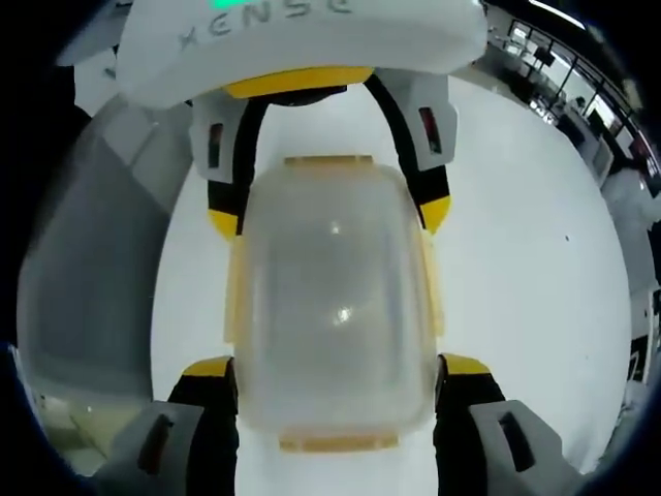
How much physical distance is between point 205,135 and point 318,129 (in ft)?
0.68

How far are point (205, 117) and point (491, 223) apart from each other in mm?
285

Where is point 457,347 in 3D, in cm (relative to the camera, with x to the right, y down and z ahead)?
(11.3, 8.5, 16.5)

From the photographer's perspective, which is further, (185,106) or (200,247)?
(185,106)

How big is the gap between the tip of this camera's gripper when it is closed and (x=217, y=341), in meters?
0.13

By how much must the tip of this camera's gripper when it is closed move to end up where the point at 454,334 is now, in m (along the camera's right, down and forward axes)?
(0.100, 0.018, 0.042)

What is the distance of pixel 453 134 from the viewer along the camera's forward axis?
81mm

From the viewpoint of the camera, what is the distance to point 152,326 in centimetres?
17.0

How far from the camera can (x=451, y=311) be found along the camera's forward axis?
6.97 inches

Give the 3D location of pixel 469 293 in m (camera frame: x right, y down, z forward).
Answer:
(0.133, 0.038, 0.182)

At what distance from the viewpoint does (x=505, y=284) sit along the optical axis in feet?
0.60

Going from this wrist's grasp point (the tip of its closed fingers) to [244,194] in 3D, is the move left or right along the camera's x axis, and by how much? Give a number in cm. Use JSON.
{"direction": "left", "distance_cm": 6.5}

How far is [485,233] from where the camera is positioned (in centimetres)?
20.6

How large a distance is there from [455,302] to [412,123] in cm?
16.4

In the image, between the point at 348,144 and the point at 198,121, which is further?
the point at 348,144

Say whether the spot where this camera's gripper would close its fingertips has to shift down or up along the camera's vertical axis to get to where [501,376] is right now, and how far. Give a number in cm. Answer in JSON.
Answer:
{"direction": "down", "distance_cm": 7.0}

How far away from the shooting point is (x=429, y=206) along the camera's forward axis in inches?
4.61

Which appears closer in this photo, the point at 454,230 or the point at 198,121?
the point at 198,121

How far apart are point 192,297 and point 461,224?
0.29 m

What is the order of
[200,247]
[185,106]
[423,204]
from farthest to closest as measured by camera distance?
[185,106], [200,247], [423,204]

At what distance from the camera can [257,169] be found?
23.5cm

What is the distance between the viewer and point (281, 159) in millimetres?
239

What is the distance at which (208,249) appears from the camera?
0.20 m

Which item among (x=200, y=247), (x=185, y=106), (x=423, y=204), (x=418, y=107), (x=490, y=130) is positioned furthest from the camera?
(x=490, y=130)

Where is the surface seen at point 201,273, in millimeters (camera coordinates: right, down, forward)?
(-132, 19, 191)

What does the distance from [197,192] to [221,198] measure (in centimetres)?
15.1

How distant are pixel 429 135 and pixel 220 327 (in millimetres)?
211
